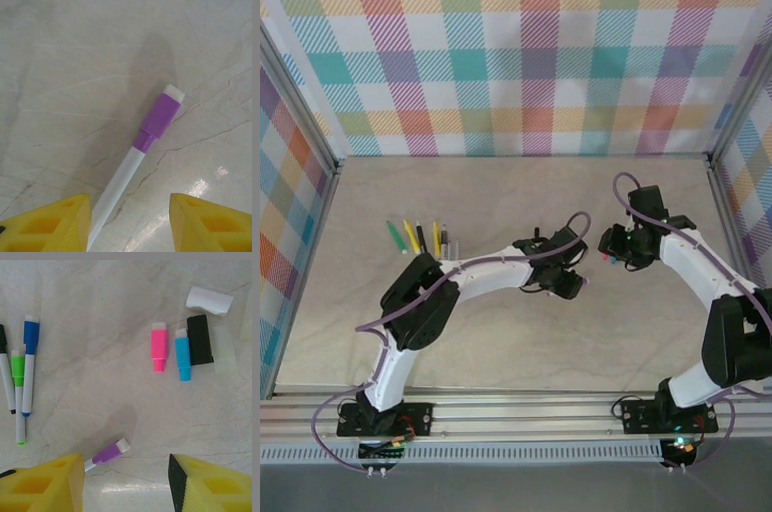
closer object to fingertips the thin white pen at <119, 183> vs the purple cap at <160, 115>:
the thin white pen
